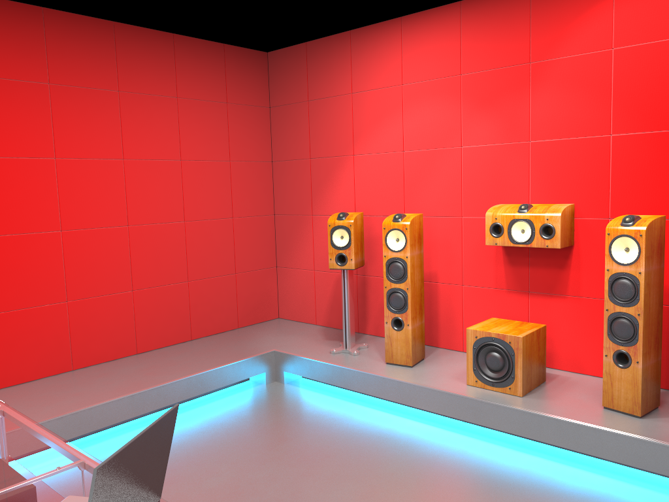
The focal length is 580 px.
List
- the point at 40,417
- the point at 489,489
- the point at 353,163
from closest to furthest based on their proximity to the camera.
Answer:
the point at 489,489 < the point at 40,417 < the point at 353,163

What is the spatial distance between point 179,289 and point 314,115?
1872mm

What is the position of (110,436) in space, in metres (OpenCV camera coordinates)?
(-1.39, 1.15, 3.59)

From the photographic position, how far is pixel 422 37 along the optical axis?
4.25 m

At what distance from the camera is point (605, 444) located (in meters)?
2.89

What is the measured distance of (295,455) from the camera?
3265 millimetres

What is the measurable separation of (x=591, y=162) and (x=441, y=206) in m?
1.10

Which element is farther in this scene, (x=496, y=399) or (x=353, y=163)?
(x=353, y=163)

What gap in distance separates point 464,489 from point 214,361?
210cm

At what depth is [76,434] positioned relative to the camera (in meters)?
3.36

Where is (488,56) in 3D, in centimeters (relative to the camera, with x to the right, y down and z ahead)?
(104, -132, 392)

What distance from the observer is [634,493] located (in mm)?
2760

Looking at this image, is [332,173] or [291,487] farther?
[332,173]

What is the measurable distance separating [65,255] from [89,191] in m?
0.49

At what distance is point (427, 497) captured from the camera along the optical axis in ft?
9.12

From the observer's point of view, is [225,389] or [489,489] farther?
[225,389]

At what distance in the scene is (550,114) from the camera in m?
3.68

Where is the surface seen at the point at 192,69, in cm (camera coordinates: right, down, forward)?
(-117, -149, 475)

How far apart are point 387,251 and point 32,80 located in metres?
2.63

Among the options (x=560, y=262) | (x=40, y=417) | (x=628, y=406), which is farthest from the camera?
(x=560, y=262)

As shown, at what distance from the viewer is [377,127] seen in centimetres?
460

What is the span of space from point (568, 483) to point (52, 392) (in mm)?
3081

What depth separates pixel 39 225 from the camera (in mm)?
3920
